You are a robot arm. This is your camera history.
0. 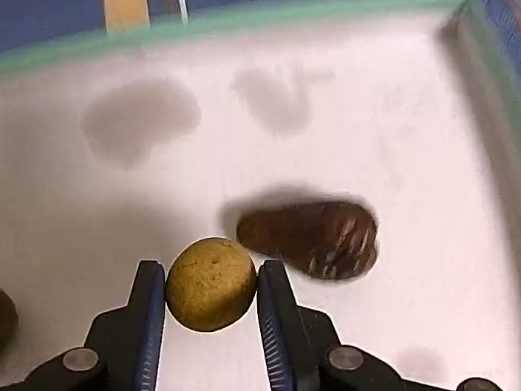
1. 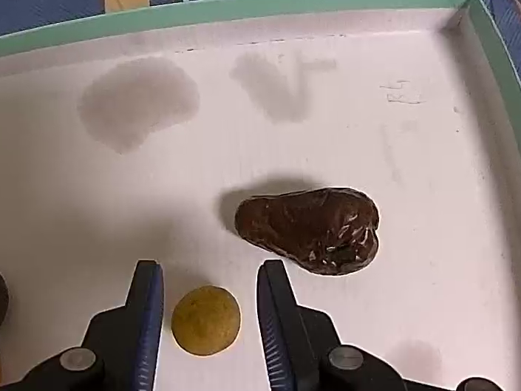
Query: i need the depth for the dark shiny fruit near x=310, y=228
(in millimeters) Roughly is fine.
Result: 156
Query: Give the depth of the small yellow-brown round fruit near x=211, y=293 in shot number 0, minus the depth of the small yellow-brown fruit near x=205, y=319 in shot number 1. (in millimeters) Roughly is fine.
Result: -47
